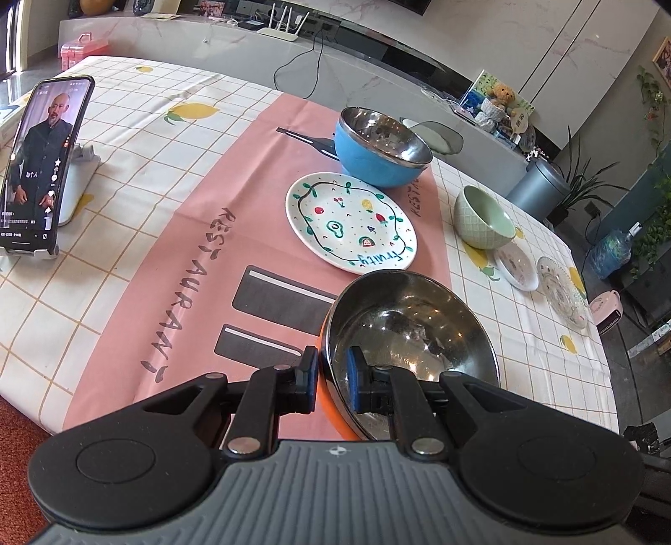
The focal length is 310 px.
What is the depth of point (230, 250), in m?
0.25
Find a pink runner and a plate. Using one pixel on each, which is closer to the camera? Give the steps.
Pink runner: pixel (176, 260), depth ≈ 22.2 cm
Plate: pixel (350, 222), depth ≈ 31.5 cm
Compare the depths: 22.2 < 31.5
Answer: pink runner
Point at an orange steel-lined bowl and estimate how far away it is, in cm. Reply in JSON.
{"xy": [411, 336], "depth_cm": 20.0}
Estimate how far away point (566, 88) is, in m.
1.15
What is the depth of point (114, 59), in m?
0.40
